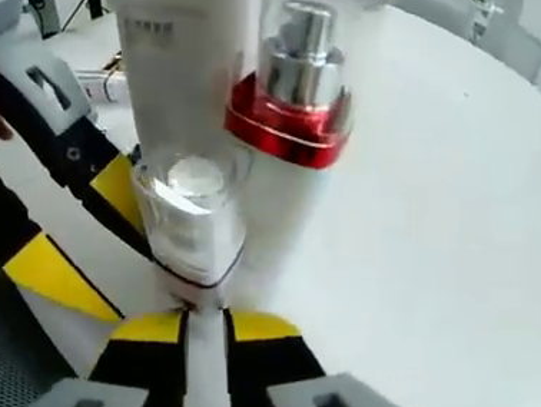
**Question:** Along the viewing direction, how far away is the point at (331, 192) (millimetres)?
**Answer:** Approximately 240 millimetres.

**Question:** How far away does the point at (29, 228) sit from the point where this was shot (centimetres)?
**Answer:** It's roughly 7.8 centimetres from the lens.

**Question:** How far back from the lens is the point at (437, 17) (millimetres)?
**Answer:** It's roughly 906 millimetres from the lens.

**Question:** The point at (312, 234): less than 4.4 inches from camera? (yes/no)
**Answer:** No

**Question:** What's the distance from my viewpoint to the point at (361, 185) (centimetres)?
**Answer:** About 25.0 centimetres from the camera.

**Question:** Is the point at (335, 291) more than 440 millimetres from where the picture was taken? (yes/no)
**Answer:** No

